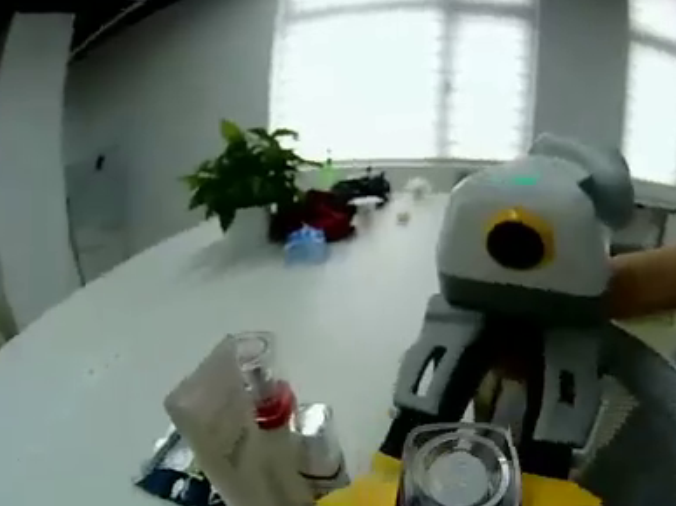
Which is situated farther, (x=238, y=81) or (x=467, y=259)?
(x=238, y=81)

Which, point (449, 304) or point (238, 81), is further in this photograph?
point (238, 81)

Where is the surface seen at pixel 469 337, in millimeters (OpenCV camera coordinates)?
(59, 38, 156)

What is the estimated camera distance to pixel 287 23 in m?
2.226

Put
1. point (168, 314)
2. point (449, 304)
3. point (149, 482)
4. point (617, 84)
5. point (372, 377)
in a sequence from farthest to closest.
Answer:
point (617, 84), point (168, 314), point (372, 377), point (149, 482), point (449, 304)

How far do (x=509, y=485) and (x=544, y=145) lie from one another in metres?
0.154

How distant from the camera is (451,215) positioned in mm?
144

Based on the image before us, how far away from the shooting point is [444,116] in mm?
2192

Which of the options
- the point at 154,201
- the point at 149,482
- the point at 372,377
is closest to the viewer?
the point at 149,482

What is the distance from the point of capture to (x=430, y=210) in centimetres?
143.0

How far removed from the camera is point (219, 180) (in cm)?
102.5

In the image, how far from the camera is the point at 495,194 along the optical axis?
0.128m

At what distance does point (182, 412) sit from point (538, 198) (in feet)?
0.548

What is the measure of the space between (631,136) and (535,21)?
3.392 ft

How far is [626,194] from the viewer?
0.399ft

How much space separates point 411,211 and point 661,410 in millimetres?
1298

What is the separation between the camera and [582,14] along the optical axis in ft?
5.647

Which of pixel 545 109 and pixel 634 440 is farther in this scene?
pixel 545 109

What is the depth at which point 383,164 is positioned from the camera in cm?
228.9

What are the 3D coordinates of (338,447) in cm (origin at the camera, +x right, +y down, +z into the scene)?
(-0.6, 12.4, 21.7)

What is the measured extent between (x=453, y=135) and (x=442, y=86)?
0.338m

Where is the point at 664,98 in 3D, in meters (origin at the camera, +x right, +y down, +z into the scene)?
(2.106, -1.255, 1.678)

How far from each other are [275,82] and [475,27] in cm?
134.0
